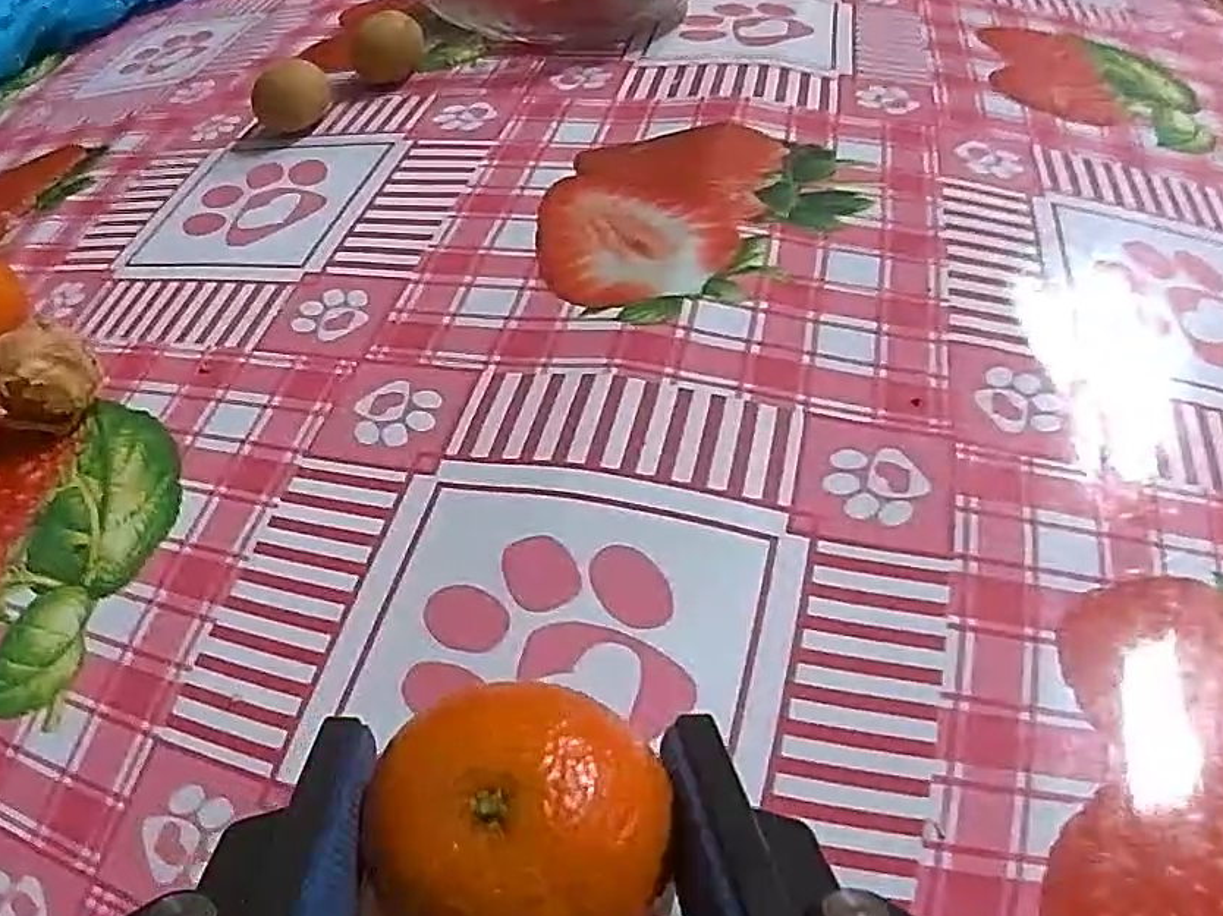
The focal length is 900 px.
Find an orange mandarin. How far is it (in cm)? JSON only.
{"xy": [516, 834], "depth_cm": 9.5}
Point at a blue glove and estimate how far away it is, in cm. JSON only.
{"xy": [54, 10], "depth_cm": 38.0}
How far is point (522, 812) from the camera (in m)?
0.10
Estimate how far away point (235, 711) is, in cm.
15.0
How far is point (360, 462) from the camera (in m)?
0.18
